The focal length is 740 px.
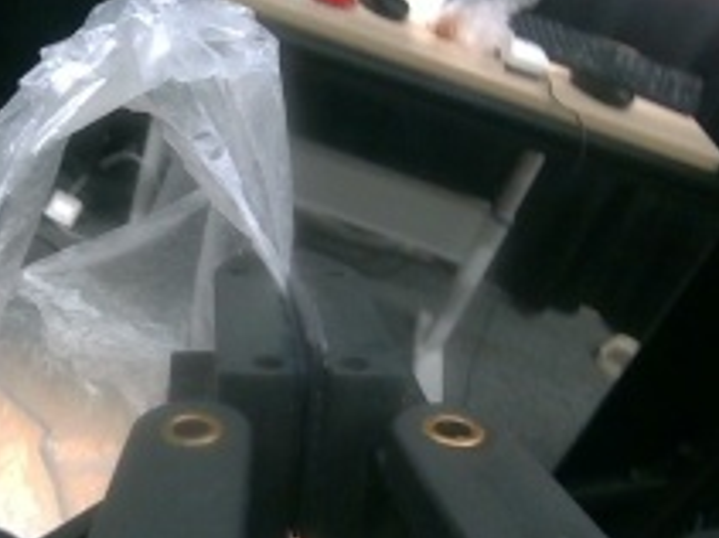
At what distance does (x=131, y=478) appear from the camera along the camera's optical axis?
62 mm

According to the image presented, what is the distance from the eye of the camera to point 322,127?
63.39 inches

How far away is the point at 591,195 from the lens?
191.8 centimetres

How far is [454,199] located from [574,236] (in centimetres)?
47.6

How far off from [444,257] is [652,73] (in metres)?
0.583

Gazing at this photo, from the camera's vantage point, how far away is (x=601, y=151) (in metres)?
0.969

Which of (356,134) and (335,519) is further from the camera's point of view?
(356,134)

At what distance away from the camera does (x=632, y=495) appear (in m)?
1.174

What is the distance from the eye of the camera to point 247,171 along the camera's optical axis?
11.2 centimetres

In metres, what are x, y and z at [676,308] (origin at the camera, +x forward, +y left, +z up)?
(1.094, -0.418, -0.054)

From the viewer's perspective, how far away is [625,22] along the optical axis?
1.364m

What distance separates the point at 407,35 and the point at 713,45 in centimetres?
56.1

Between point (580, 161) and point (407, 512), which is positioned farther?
point (580, 161)

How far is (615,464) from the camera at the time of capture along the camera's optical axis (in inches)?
47.64

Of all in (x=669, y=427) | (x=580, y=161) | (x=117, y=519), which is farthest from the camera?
(x=669, y=427)

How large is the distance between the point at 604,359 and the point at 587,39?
949 millimetres

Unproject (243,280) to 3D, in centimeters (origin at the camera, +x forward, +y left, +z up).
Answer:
(10.3, 1.6, -0.2)
